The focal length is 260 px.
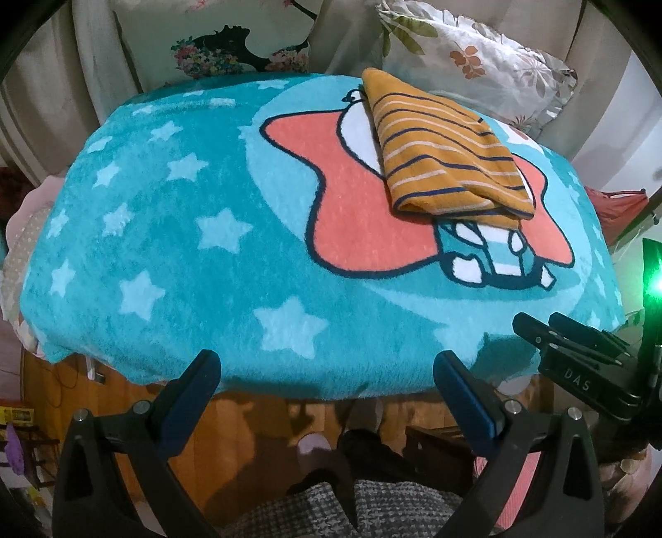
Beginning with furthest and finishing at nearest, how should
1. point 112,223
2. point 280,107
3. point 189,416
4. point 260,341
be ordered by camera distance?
point 280,107, point 112,223, point 260,341, point 189,416

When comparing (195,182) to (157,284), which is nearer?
(157,284)

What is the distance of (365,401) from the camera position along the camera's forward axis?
2.670 ft

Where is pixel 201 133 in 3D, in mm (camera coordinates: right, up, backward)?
(-181, 206, -289)

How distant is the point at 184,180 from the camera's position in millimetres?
254

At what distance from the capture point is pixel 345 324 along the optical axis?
20.8cm

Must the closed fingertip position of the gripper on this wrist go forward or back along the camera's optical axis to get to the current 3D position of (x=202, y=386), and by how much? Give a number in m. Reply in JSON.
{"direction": "back", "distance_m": 0.043}

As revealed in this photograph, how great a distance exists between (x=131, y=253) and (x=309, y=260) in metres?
0.20

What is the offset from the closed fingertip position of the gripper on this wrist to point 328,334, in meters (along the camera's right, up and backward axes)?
(0.001, -0.012, -0.073)

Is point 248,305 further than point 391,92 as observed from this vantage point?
No

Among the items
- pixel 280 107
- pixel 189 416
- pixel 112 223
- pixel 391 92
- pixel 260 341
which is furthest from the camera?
pixel 280 107

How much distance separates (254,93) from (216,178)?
213mm

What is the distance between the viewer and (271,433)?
783mm

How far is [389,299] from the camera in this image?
0.716 feet

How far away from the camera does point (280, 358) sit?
194 mm

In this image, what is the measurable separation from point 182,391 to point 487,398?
0.11 metres

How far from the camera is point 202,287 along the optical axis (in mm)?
209

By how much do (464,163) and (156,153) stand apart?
0.41 metres

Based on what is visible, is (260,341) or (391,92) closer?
(260,341)

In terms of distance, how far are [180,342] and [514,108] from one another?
0.75m

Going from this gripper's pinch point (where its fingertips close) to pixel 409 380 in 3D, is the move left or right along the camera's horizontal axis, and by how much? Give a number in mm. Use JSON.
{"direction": "right", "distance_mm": 70}

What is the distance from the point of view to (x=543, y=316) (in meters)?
0.23

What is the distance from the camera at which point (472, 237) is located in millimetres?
255

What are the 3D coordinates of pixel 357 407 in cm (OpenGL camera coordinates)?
(10.4, -45.6, -80.1)

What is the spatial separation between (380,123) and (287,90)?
0.652 ft

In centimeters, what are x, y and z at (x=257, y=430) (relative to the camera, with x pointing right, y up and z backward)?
(-25.8, -56.0, -78.4)

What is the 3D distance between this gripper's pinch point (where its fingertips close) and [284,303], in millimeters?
88
